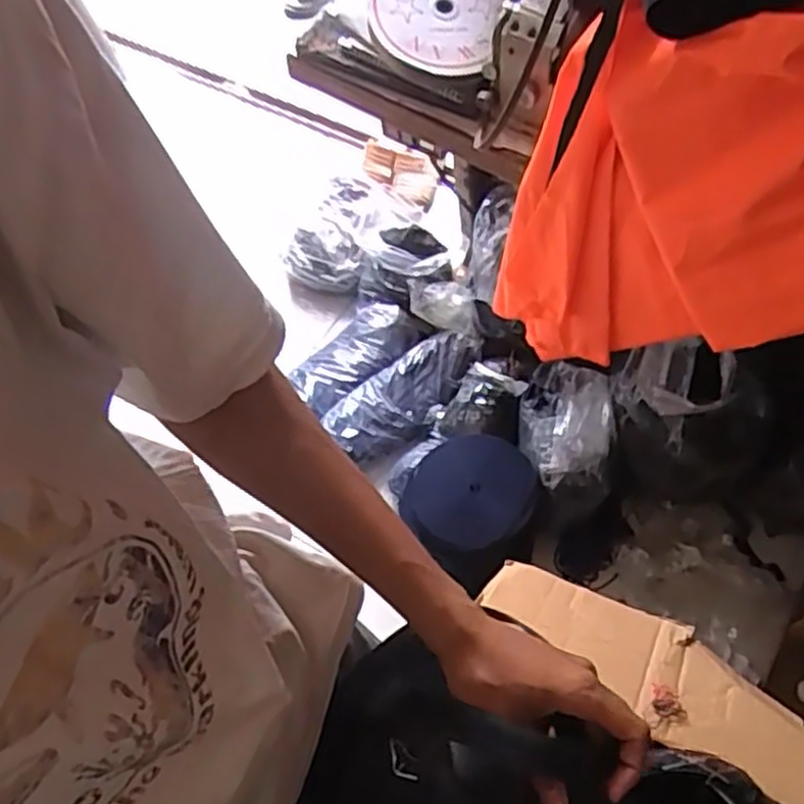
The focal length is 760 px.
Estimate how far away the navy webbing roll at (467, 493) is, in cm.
138.1
